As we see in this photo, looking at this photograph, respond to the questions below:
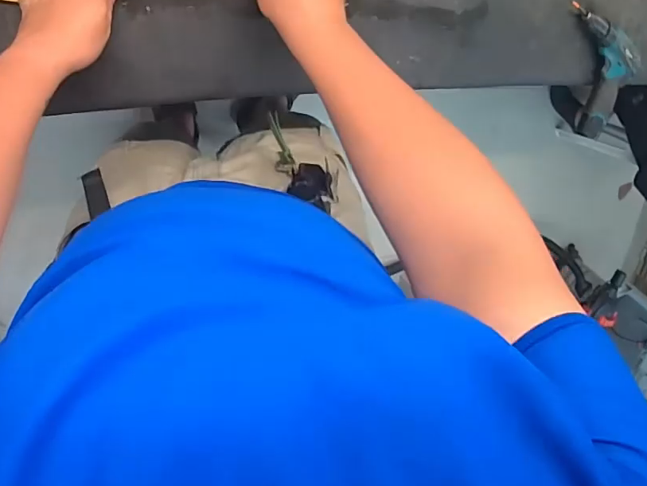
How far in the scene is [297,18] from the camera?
0.405 meters

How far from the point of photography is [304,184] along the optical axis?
0.588m

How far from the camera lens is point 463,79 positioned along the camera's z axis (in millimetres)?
642

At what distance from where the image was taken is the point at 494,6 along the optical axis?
593 millimetres

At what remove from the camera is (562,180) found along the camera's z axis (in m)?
1.935

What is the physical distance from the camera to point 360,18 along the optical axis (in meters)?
0.544

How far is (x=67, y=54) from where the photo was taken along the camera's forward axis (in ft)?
1.197
